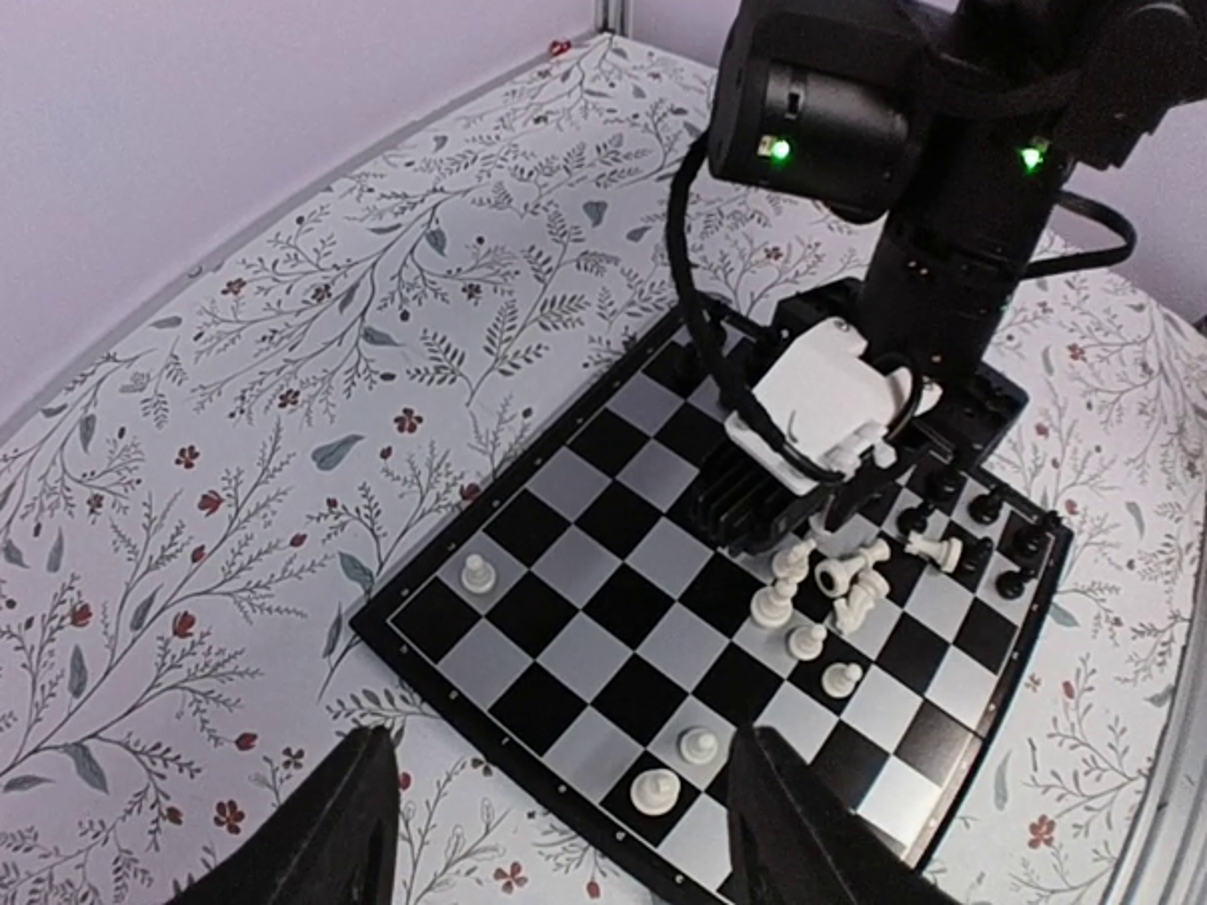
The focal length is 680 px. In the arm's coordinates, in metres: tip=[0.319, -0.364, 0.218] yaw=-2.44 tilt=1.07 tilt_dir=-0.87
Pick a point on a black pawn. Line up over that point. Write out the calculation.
Black pawn: pixel (987, 505)
Spot straight below the gripper: (564, 813)
Gap right in the picture ≈ 0.229 m
Gap up in the picture ≈ 0.131 m
Picture right, in the arm's axes = (cos(yaw), sin(yaw)) = (cos(-2.44), sin(-2.44)) = (-0.764, -0.645)
Picture up, in the arm's axes = (-sin(yaw), cos(yaw)) = (0.645, -0.764)
Move = gap right · picture right + gap up · picture up = 0.229 · (-0.764, -0.645) + 0.131 · (0.645, -0.764) = (-0.090, -0.248) m
New position = tip + move = (0.319, -0.364) + (-0.090, -0.248) = (0.229, -0.612) m
Length of the move = √((-0.090)² + (-0.248)²) = 0.264 m
Lined up before the move (within 0.02 m)? 0.264 ≥ 0.02, so no
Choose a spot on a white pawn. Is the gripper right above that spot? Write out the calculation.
White pawn: pixel (839, 679)
Spot straight below the gripper: (564, 813)
Gap right in the picture ≈ 0.124 m
Gap up in the picture ≈ 0.050 m
Picture right, in the arm's axes = (cos(yaw), sin(yaw)) = (cos(-2.44), sin(-2.44)) = (-0.764, -0.645)
Picture up, in the arm's axes = (-sin(yaw), cos(yaw)) = (0.645, -0.764)
Move = gap right · picture right + gap up · picture up = 0.124 · (-0.764, -0.645) + 0.050 · (0.645, -0.764) = (-0.062, -0.118) m
New position = tip + move = (0.319, -0.364) + (-0.062, -0.118) = (0.257, -0.482) m
Length of the move = √((-0.062)² + (-0.118)²) = 0.133 m
Lined up (within 0.02 m)? 0.133 ≥ 0.02, so no
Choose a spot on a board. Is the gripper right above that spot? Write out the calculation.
Board: pixel (613, 639)
Spot straight below the gripper: (564, 813)
Gap right in the picture ≈ 0.023 m
Gap up in the picture ≈ 0.078 m
Picture right, in the arm's axes = (cos(yaw), sin(yaw)) = (cos(-2.44), sin(-2.44)) = (-0.764, -0.645)
Picture up, in the arm's axes = (-sin(yaw), cos(yaw)) = (0.645, -0.764)
Move = gap right · picture right + gap up · picture up = 0.023 · (-0.764, -0.645) + 0.078 · (0.645, -0.764) = (0.033, -0.074) m
New position = tip + move = (0.319, -0.364) + (0.033, -0.074) = (0.352, -0.438) m
Length of the move = √(0.033² + (-0.074)²) = 0.081 m
Lined up (within 0.02 m)? 0.081 ≥ 0.02, so no
